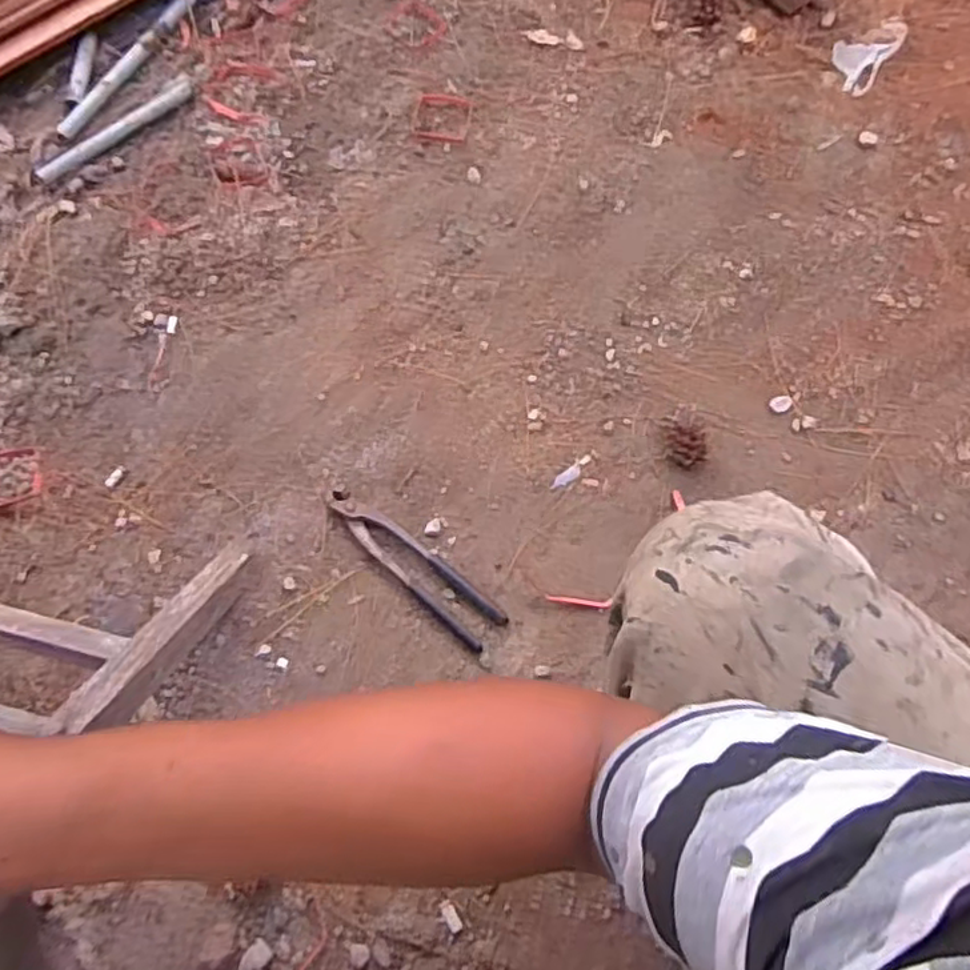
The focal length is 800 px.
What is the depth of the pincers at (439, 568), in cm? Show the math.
Endpoints: (326, 504), (484, 645)
Real span ≈ 21.2 cm
Span in pixels = √((484 − 326)² + (645 − 504)²) = 212 px
Depth = focal length × real span ÷ span in pixels = 800 × 21.2 ÷ 212 = 80.0 cm
